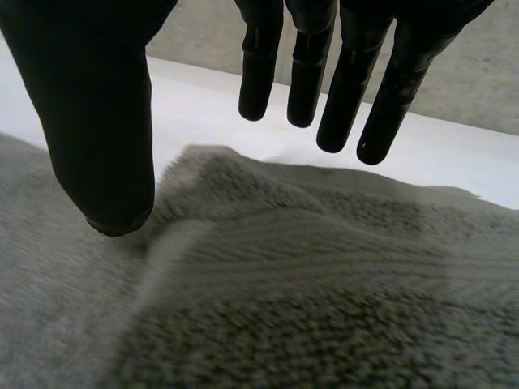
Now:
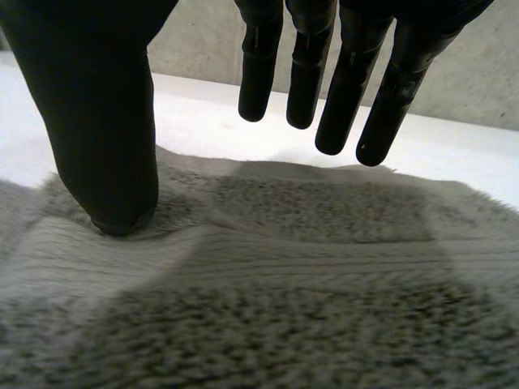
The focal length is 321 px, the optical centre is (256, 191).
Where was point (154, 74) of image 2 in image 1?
[198, 68]
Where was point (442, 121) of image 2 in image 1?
[488, 131]
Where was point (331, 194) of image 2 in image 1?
[390, 204]
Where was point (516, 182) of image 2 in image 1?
out of view
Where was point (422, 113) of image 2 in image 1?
[468, 123]
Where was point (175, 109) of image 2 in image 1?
[226, 106]
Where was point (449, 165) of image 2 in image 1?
[501, 180]
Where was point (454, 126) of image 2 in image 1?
[502, 137]
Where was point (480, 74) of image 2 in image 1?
out of view
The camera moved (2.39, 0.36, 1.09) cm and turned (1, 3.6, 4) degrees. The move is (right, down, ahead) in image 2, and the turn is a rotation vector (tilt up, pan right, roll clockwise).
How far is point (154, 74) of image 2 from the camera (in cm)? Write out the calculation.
Match in image 1: (198, 68)
Lens distortion: small
With the camera's turn undone = (198, 68) rotated by (-1, -3.6, -4) degrees = (169, 78)
Shift in x = 169 - 154 = 15 px
Pixels from centre = 169 - 256 = -87 px
Depth = (focal length × move right - pixels from centre × move ahead) / shift = (321 × 2.39 - (-87) × 1.09) / 15 = (767.19 - (-94.83)) / 15 = 862.02 / 15 = 57.5 cm
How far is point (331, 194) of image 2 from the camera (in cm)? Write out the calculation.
Match in image 1: (390, 204)
Lens distortion: small
With the camera's turn undone = (390, 204) rotated by (-1, -3.6, -4) degrees = (368, 201)
Shift in x = 368 - 331 = 37 px
Pixels from centre = 368 - 256 = 112 px
Depth = (focal length × move right - pixels from centre × move ahead) / shift = (321 × 2.39 - 112 × 1.09) / 37 = (767.19 - 122.08) / 37 = 645.11 / 37 = 17.4 cm
